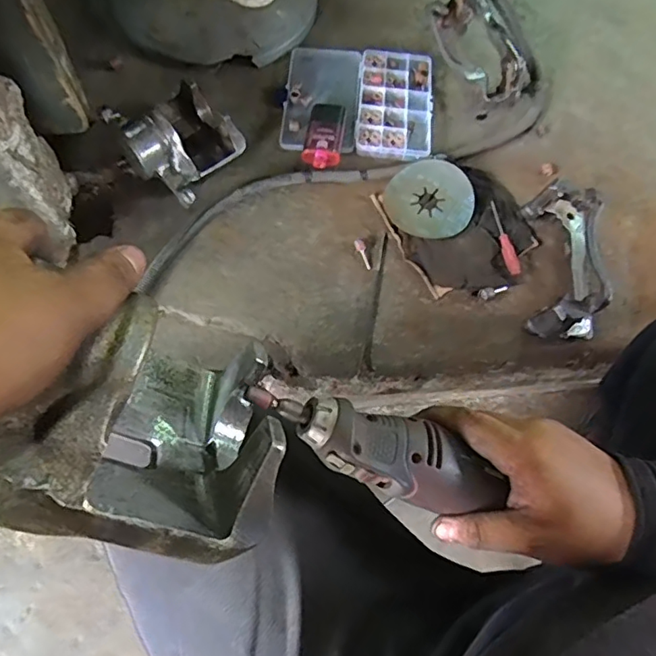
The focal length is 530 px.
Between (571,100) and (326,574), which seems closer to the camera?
(326,574)

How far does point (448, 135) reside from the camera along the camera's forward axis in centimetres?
71.8

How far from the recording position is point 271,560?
0.279 metres

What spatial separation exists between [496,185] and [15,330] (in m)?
0.647

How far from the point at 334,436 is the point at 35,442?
0.141m

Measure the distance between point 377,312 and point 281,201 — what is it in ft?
0.622

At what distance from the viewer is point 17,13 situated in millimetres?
485

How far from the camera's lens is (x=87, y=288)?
0.183m

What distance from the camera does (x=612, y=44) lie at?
0.804 meters

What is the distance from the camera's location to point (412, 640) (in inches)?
11.96

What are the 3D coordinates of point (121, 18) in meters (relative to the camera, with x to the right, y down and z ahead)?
(-0.290, -0.434, 0.737)

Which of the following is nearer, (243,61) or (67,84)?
(67,84)

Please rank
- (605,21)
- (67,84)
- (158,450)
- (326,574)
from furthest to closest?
(605,21) → (67,84) → (326,574) → (158,450)

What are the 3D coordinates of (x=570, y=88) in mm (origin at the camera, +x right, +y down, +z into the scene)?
(349, -345, 757)

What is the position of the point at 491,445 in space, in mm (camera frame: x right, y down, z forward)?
(92, 66, 295)

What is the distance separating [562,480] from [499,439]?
0.124ft

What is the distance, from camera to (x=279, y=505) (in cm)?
28.8

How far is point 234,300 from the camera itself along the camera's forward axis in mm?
607

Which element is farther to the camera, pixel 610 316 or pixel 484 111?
pixel 484 111

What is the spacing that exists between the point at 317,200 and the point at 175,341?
24.7 centimetres

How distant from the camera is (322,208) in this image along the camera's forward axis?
0.662 meters

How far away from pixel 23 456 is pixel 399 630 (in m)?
0.232

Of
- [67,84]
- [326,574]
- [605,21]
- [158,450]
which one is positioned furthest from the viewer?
[605,21]
